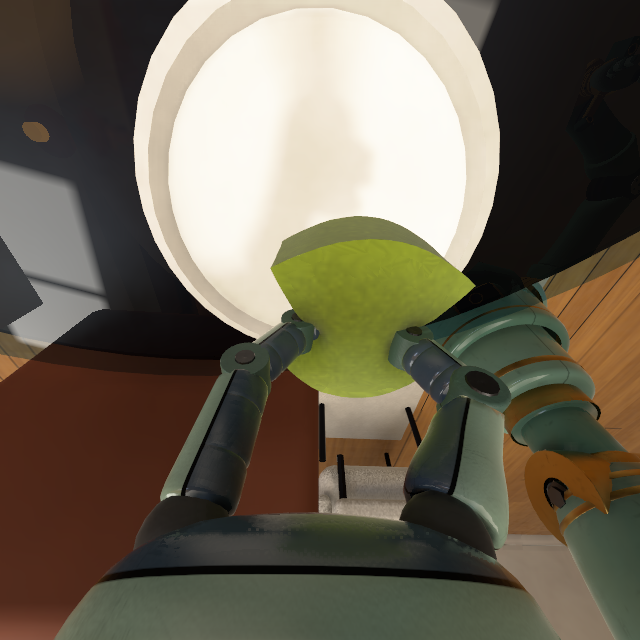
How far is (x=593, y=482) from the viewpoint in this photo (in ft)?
0.893

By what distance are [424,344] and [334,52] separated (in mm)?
166

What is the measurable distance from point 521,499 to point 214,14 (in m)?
3.450

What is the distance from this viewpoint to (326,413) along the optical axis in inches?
61.58

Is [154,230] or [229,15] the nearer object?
[229,15]

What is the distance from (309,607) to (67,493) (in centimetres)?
33.7

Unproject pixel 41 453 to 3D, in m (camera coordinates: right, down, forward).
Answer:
(-0.281, 0.135, 0.258)

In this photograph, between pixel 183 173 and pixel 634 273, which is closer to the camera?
pixel 183 173

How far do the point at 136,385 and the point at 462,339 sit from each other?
0.515 meters

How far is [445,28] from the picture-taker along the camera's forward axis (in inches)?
4.89

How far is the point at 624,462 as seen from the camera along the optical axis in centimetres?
29.3

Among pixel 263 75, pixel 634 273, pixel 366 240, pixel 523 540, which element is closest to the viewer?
pixel 366 240

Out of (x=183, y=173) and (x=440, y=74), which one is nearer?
(x=440, y=74)

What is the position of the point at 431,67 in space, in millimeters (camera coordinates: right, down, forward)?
(60, -137, 138)

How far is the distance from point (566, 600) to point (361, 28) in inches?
176.58

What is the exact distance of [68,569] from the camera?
193 millimetres

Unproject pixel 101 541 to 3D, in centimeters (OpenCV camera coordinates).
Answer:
(-17.7, 17.9, 20.7)

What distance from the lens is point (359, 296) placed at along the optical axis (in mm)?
68

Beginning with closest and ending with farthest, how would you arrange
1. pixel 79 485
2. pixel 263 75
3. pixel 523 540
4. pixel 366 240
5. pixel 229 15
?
pixel 366 240, pixel 229 15, pixel 263 75, pixel 79 485, pixel 523 540

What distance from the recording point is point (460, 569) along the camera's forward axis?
0.028 meters

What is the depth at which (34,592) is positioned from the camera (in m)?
0.182

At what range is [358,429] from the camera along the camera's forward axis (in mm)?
1664

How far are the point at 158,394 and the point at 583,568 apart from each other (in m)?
0.508
